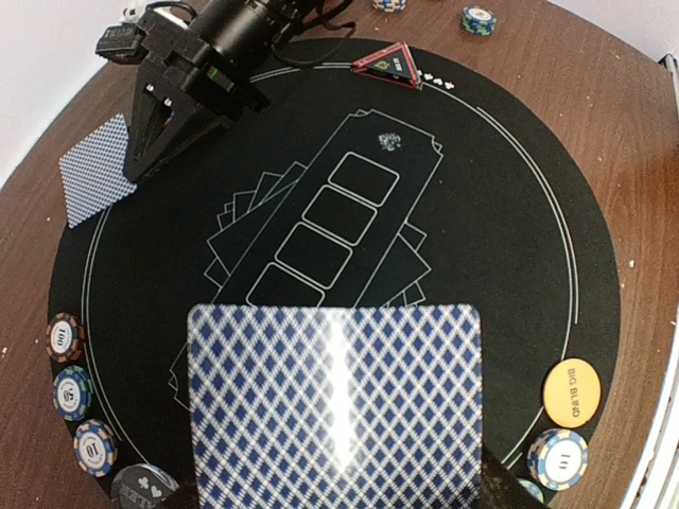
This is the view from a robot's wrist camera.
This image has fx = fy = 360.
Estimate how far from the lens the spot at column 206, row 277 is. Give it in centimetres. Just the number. 24.2
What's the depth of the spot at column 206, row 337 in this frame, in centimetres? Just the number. 6.3
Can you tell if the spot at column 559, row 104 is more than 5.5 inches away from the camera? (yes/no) yes
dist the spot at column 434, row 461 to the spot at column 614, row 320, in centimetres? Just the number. 24.3
